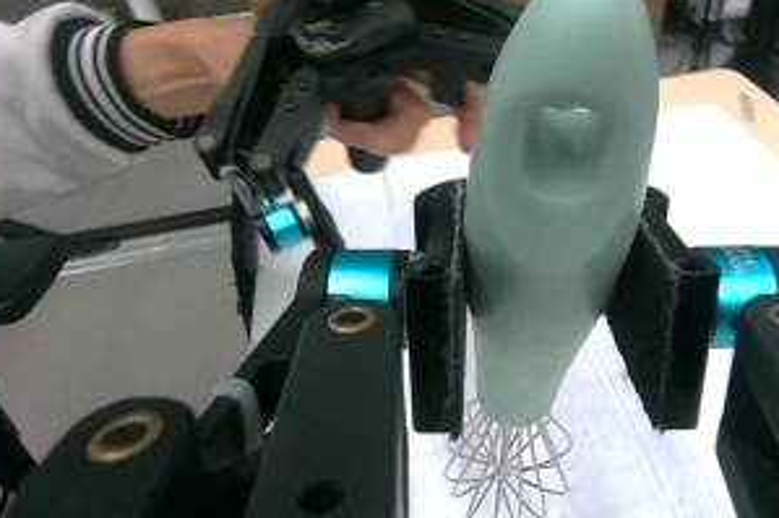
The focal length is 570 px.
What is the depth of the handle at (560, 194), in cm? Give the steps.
Physical span ~ 2.5 cm
Endpoints: (470, 175), (638, 211)
Span in the image = sqrt((638 - 470)**2 + (211 - 175)**2) = 172 px
Distance from the camera = focal length * physical span / span in the image = 570 * 2.5 / 172 = 8.3 cm
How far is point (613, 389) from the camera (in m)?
0.38
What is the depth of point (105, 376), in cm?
120.3
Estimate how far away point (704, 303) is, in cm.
7.7
